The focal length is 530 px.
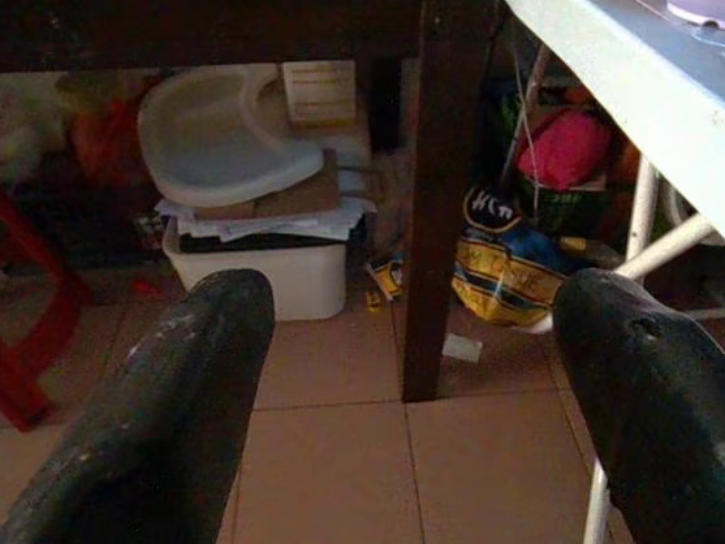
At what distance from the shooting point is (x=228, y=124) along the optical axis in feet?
3.321

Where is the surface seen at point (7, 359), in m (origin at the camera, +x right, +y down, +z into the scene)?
(-0.545, 0.135, 0.827)

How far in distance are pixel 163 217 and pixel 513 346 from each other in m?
0.737

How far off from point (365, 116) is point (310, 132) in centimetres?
11.6

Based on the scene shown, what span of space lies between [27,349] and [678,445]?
3.237ft

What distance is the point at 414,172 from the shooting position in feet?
1.891

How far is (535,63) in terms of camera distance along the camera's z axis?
2.793ft

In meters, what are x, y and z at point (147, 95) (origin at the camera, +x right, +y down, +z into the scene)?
(-0.421, -0.347, 1.047)

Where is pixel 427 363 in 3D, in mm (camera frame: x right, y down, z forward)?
(103, 145, 834)

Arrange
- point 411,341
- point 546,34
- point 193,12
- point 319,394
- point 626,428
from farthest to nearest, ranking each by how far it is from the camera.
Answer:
point 319,394, point 411,341, point 193,12, point 546,34, point 626,428

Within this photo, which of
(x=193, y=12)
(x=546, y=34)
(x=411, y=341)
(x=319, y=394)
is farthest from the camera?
(x=319, y=394)

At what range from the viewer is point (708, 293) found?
39.22 inches

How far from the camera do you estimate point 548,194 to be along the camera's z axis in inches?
36.71

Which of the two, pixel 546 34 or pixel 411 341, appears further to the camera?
pixel 411 341

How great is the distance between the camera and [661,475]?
0.065m

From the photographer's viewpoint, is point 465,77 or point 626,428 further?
point 465,77

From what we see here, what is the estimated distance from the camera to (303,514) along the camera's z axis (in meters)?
0.797

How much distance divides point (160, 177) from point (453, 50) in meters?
0.609

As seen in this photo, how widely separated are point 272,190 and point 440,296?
0.360 meters

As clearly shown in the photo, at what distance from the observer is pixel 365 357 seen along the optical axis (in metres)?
0.976

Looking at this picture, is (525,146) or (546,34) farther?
(525,146)

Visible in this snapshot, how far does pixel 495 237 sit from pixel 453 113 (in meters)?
0.404

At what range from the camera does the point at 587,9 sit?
0.312m
